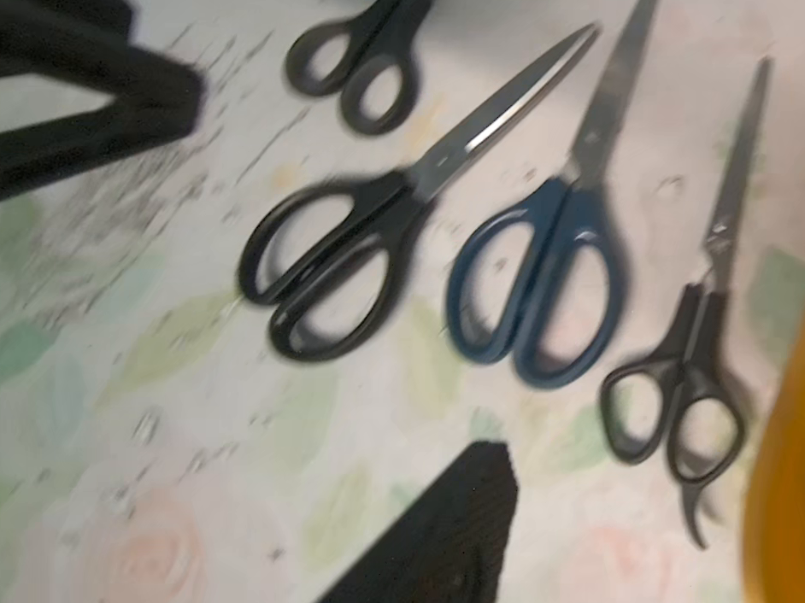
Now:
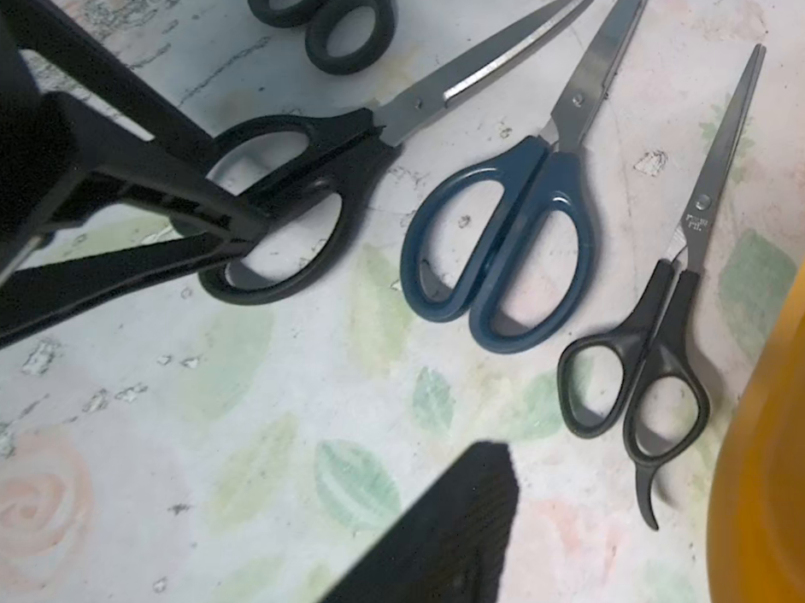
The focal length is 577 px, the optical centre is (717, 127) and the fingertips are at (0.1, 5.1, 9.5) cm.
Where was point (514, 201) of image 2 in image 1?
[543, 241]
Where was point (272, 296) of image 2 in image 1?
[334, 355]
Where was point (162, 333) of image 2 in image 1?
[244, 396]
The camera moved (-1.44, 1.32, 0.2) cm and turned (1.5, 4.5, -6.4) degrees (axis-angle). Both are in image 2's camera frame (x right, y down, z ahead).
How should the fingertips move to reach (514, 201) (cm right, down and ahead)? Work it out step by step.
In image 1: (543, 241)
Lens distortion: small
With the camera's turn undone = (543, 241) rotated by (-1.5, -4.5, 6.4) degrees = (478, 237)
Disparity in x = 478 - 514 = -36 px
Pixels from centre = 478 - 717 = -239 px
Depth = (focal length * move right - pixels from centre * move ahead) / disparity = (577 * (-1.44) - (-239) * 0.2) / (-36) = (-830.88 - (-47.8)) / (-36) = -783.08 / (-36) = 21.8 cm
Right of the camera: about -7.7 cm
Down from the camera: about 2.6 cm
Offset = (right, down, depth) - fingertips = (-7.7, 2.6, 21.8) - (0.1, 5.1, 9.5) = (-7.8, -2.5, 12.3) cm
Between the fingers? no
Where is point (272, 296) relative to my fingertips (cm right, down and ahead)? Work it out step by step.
In image 1: (334, 355)
Lens distortion: small, but non-square pixels can throw off triangulation
Estimated depth: about 20.3 cm
Right of the camera: about -15.7 cm
Down from the camera: about 5.5 cm
Offset = (right, down, depth) - fingertips = (-15.7, 5.5, 20.3) - (0.1, 5.1, 9.5) = (-15.8, 0.4, 10.8) cm
Between the fingers? no
